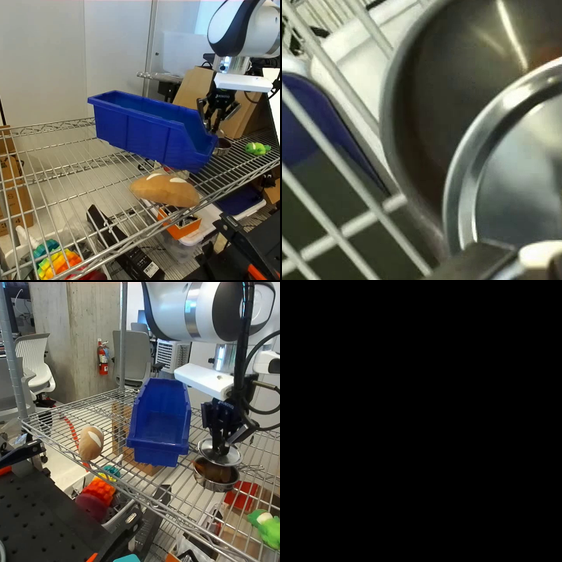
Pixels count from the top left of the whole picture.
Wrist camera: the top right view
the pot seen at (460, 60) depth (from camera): 200 millimetres
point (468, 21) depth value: 194 millimetres
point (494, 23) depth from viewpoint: 193 millimetres
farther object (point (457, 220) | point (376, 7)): point (376, 7)
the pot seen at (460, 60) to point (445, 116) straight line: 19 millimetres
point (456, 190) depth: 181 millimetres
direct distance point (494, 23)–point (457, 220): 60 millimetres
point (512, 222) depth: 184 millimetres
